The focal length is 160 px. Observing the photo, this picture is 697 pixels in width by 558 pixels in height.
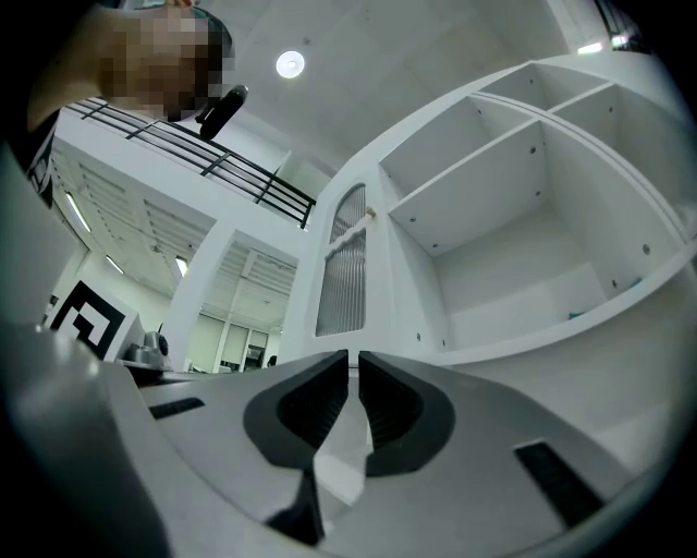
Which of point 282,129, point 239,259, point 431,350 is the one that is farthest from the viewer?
point 282,129

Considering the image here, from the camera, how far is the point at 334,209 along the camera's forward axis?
0.65 meters

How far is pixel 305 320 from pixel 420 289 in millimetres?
317

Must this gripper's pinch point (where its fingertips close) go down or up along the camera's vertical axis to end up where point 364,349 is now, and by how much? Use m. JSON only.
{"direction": "down", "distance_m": 0.069}

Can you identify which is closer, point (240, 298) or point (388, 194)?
point (388, 194)

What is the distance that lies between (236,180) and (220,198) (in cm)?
91.2

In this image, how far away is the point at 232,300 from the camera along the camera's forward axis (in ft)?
12.13

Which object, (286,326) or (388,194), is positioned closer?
(388,194)

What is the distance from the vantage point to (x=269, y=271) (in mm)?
2615

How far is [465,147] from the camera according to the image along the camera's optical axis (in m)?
0.43

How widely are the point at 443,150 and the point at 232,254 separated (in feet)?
8.70

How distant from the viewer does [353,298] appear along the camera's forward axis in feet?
1.10

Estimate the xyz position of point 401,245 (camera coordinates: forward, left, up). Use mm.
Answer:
(352, -114, 62)

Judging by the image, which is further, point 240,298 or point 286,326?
point 240,298

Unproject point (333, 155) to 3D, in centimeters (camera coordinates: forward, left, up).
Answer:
(387.0, 42.9, 318.8)

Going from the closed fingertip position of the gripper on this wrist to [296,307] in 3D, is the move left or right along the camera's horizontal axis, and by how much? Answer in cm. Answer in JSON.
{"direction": "left", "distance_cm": 45.5}

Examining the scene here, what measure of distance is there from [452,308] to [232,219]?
6.755ft

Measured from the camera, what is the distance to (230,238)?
1.48 metres

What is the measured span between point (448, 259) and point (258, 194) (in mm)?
2857

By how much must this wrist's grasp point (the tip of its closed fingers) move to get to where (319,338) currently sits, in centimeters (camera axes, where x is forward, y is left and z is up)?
(25.6, 6.3, -9.7)

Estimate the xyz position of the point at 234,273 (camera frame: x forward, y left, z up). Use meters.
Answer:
(2.557, 2.025, 0.011)

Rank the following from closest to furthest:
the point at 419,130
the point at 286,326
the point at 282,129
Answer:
the point at 419,130 → the point at 286,326 → the point at 282,129

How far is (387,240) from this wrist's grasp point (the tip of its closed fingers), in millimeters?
254

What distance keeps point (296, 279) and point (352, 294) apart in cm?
147.7

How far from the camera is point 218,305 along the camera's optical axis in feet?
13.37

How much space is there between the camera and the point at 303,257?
1837 mm

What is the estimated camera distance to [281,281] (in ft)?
9.53
